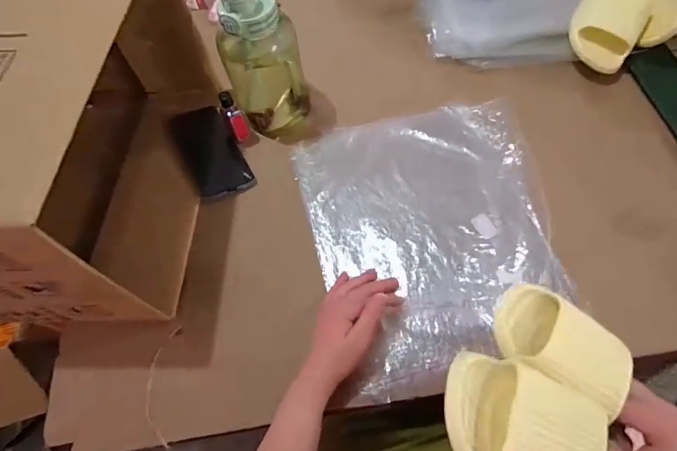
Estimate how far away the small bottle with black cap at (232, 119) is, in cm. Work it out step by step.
Endpoints: (222, 90), (246, 141)
Physical size: about 8.5 cm
Size in pixels = sqrt((246 - 222)^2 + (141 - 90)^2) = 56 px
Focal length: about 420 px
Distance = focal length * physical size / size in pixels = 420 * 8.5 / 56 = 63.8 cm
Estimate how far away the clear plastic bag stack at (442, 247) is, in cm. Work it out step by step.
Endpoints: (384, 119), (434, 395)
Physical size: about 39.4 cm
Size in pixels = sqrt((434 - 384)^2 + (395 - 119)^2) = 280 px
Distance = focal length * physical size / size in pixels = 420 * 39.4 / 280 = 59.1 cm
